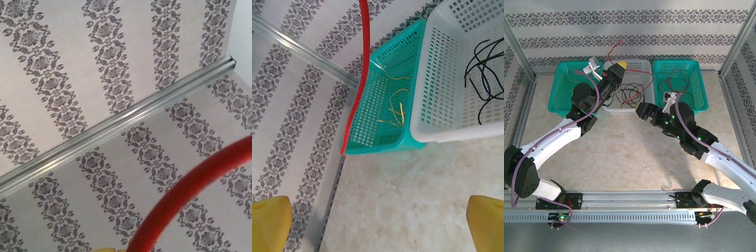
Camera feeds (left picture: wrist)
* **the surface at (14, 29)/the surface at (32, 214) closer to camera:** The surface at (14, 29).
* **the surface at (237, 225) observed depth:** 68.3 centimeters.
* **spatial distance the surface at (249, 111) to the surface at (117, 213):** 42.2 centimeters.
